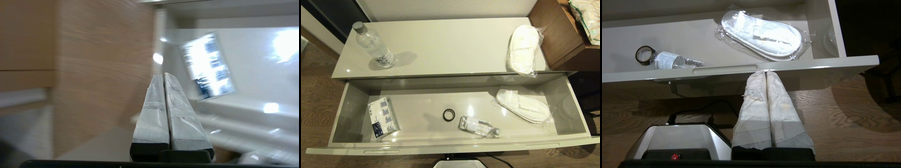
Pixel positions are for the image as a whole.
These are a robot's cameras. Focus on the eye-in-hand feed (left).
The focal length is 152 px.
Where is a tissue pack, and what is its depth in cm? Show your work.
Position in the image: (206, 67)
Endpoints: (196, 38), (218, 95)
Span in the image = √((218 − 196)² + (95 − 38)²) = 61 px
Real span ≈ 18.5 cm
Distance from the camera = focal length × real span / span in the image = 152 × 18.5 / 61 = 46.1 cm
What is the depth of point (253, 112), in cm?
46.0
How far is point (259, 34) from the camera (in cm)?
42.8
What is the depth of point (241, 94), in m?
0.47
